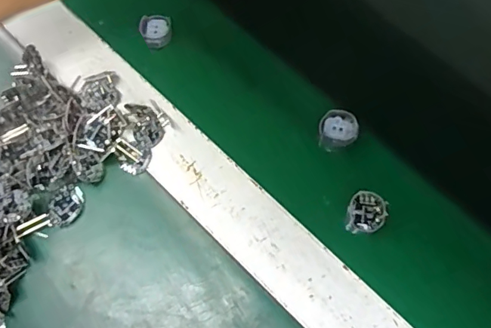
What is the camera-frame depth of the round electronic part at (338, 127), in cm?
36.1
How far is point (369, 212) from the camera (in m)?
0.33
